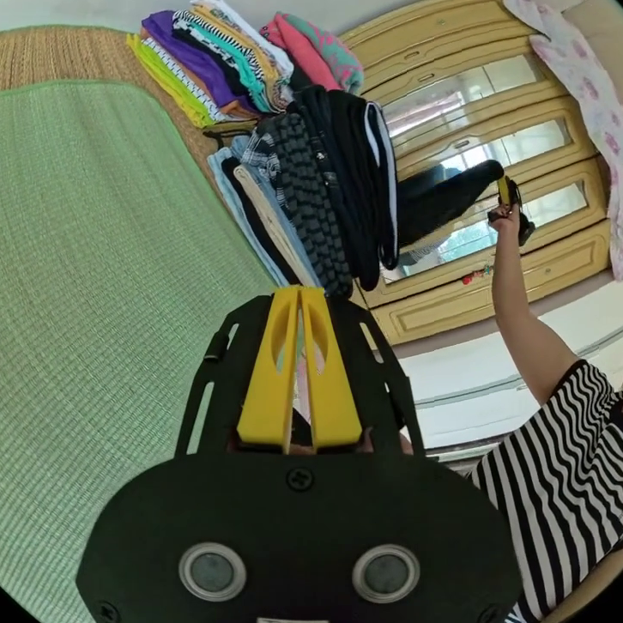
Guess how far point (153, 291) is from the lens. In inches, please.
Approximately 10.9 inches
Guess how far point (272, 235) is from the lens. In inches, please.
Approximately 17.8 inches
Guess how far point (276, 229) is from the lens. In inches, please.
Approximately 17.4 inches
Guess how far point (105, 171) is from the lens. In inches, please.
Approximately 9.1 inches
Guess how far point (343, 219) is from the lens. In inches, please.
Approximately 15.5 inches
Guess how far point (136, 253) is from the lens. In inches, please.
Approximately 10.5 inches
